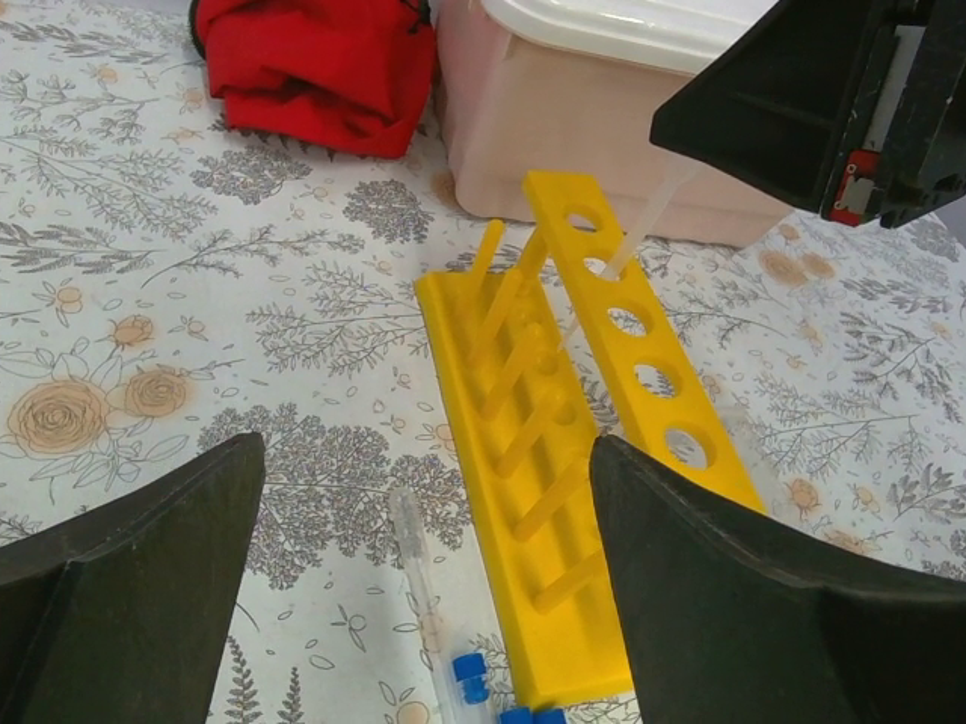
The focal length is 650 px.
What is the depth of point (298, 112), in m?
0.415
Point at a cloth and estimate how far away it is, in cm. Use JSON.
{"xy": [317, 64], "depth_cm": 41.8}
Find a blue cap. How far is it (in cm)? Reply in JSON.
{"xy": [470, 664], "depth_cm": 25.9}
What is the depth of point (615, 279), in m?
0.294
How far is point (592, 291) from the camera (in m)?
0.287
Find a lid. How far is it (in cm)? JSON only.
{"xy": [664, 33], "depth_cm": 32.7}
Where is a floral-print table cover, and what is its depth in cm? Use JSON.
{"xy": [104, 278], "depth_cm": 33.6}
